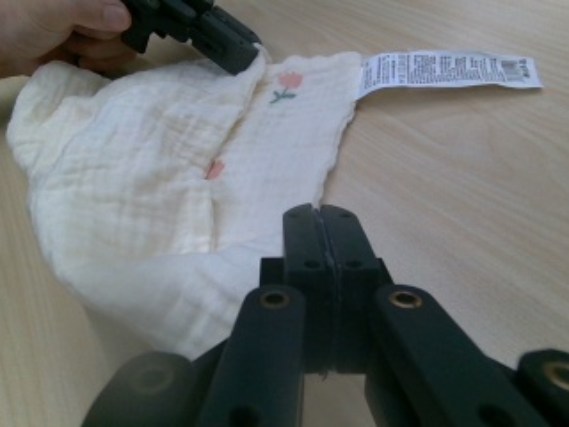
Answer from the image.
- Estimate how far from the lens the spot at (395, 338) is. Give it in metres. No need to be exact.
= 0.06
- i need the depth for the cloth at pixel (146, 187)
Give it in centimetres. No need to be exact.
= 17
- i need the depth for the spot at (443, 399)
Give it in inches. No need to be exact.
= 2
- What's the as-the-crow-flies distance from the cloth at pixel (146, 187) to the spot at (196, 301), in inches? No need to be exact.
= 3
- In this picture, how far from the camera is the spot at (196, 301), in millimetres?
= 131
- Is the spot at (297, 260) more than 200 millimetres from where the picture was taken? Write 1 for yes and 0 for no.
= 0
